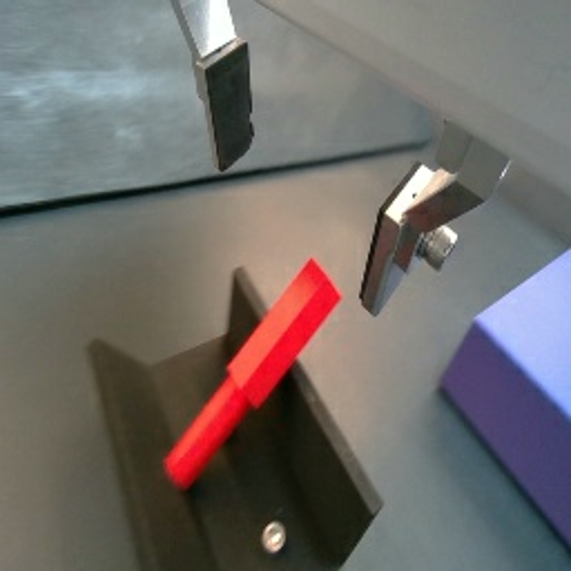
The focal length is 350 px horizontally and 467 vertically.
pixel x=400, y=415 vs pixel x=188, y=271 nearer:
pixel x=400, y=415
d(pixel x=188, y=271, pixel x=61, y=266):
3.5 inches
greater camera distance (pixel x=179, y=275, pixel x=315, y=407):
pixel x=179, y=275
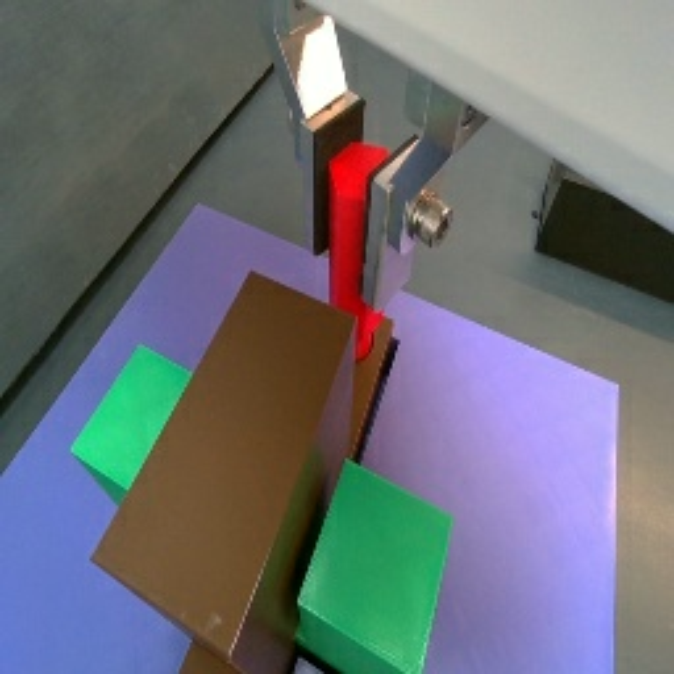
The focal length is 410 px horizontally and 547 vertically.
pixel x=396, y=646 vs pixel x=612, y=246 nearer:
pixel x=396, y=646
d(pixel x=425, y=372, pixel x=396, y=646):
4.4 inches
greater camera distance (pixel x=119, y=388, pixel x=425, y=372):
pixel x=425, y=372
